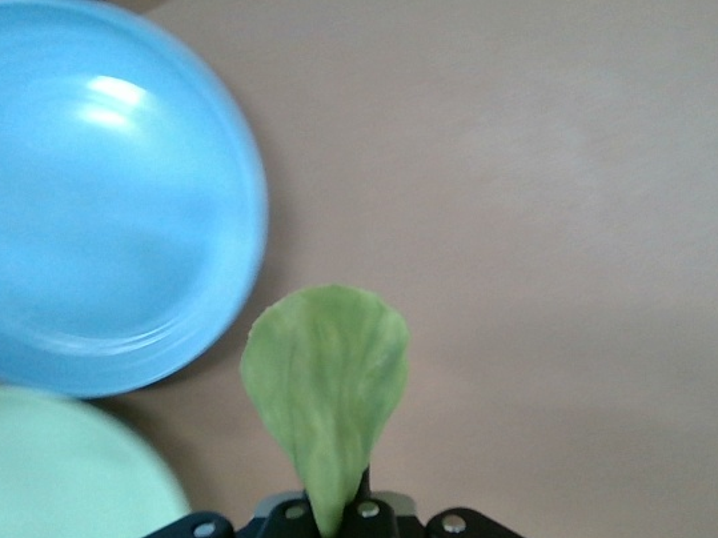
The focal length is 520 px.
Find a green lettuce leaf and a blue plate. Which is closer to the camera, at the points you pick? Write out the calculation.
Green lettuce leaf: at (325, 352), depth ≈ 12.7 cm
Blue plate: at (109, 201), depth ≈ 27.5 cm
Compare the depths: 12.7 < 27.5
Closer to the camera: green lettuce leaf
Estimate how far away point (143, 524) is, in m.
0.305
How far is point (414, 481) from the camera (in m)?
0.325
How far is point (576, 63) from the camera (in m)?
0.280
